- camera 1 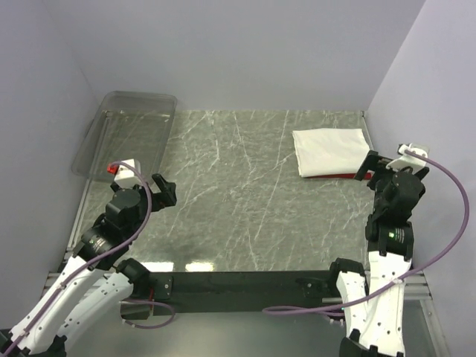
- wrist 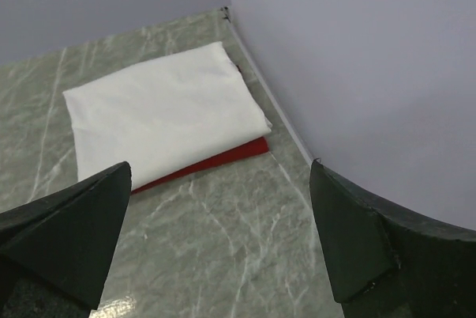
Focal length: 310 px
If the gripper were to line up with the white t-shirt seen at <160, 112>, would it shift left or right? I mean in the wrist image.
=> left
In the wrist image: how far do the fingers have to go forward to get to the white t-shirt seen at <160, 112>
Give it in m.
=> 0.242 m
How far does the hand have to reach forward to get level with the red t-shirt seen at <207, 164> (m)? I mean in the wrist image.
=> 0.180 m
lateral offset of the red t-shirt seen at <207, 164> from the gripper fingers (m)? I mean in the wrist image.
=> left by 0.030 m
